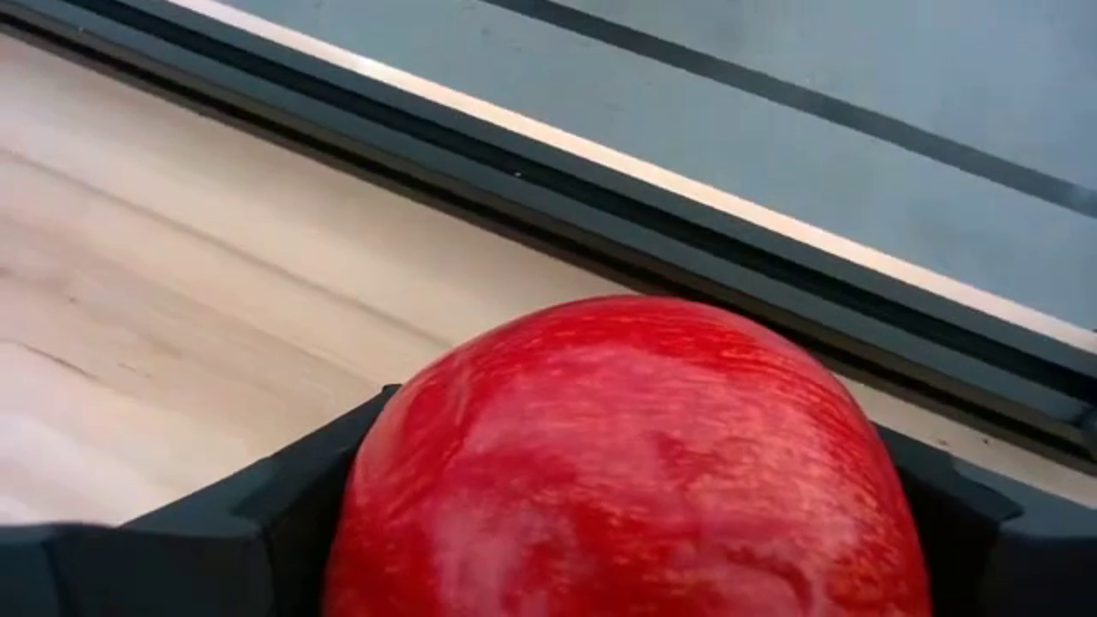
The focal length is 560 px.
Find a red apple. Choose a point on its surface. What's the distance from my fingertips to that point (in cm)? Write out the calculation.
Where the fingertips would meet: at (598, 405), depth ≈ 10.9 cm
Red apple: at (626, 463), depth ≈ 5.9 cm
Forward = object depth - fingertip depth = 5.9 - 10.9 = -5.0 cm
Right of the fingertips ≈ -0.2 cm
Down from the fingertips ≈ -0.2 cm
Straight-line distance = √(forward² + right² + down²) = √((-5.0)² + (-0.2)² + (-0.2)²) = 5.0 cm
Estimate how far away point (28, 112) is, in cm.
16.8
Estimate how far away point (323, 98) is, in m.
0.156
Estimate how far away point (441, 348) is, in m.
0.142
